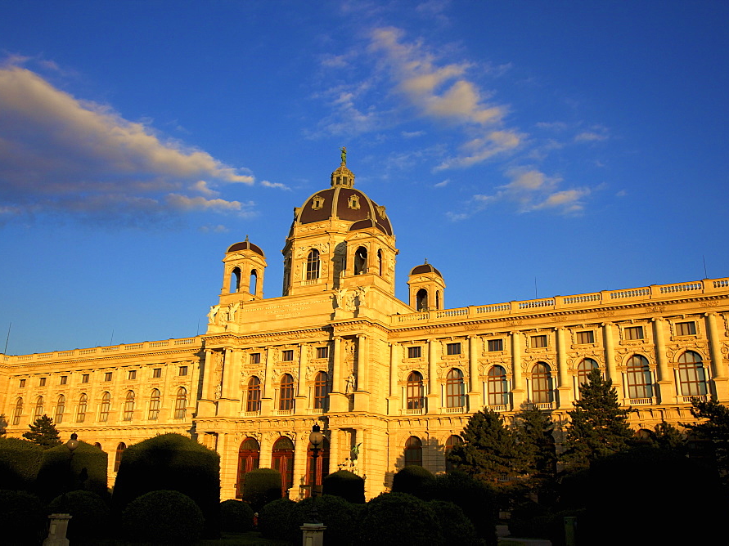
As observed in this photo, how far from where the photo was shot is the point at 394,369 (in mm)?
54100

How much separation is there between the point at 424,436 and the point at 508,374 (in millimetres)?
7429

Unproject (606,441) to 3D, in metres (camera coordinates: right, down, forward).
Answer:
(13.23, 9.23, 39.48)

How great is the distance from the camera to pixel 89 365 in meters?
68.6

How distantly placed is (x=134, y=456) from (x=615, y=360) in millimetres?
31510

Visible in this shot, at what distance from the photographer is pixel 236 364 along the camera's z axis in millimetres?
58238

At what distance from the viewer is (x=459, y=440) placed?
49480 mm

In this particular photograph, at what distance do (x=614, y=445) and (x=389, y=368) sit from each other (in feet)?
64.2

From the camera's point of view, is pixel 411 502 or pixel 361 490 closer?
pixel 411 502

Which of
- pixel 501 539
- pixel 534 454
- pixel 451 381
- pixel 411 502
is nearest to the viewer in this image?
pixel 411 502

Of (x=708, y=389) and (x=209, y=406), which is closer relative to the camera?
(x=708, y=389)

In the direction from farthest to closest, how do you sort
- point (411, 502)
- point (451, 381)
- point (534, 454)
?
1. point (451, 381)
2. point (534, 454)
3. point (411, 502)

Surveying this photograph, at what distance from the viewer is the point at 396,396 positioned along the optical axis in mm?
53383

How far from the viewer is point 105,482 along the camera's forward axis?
1380 inches

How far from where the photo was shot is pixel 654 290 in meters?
47.1

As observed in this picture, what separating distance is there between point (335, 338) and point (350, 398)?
4621mm

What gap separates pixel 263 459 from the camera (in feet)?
179

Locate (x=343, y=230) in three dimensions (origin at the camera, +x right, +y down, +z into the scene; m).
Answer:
(-1.91, -3.84, 63.97)

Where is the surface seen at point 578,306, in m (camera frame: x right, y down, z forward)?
(14.44, 2.24, 48.67)

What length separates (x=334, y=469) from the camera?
49.6 metres

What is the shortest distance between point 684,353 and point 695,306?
3065 mm

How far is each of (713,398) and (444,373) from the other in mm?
17669

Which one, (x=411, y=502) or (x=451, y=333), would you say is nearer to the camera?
(x=411, y=502)
